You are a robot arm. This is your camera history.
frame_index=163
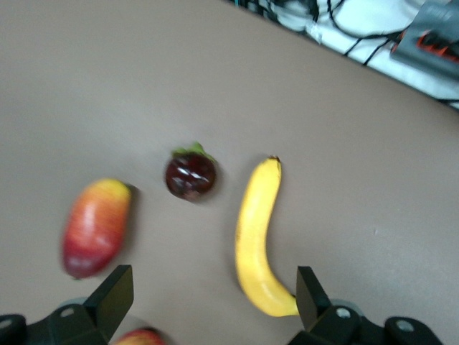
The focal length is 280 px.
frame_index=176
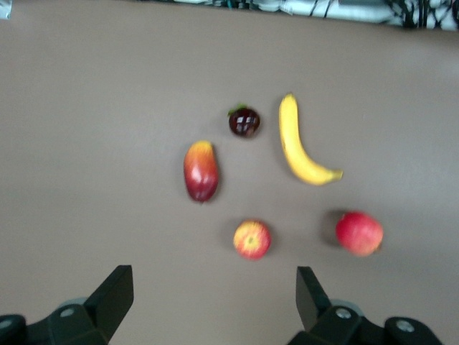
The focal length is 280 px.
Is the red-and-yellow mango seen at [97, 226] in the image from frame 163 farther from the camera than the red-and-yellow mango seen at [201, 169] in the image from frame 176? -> nope
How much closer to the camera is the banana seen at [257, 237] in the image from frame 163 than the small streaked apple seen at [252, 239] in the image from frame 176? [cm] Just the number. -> 20.0
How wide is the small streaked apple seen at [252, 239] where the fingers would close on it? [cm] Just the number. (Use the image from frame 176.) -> 6.9
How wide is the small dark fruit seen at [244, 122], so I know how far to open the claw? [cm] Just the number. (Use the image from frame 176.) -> 5.7
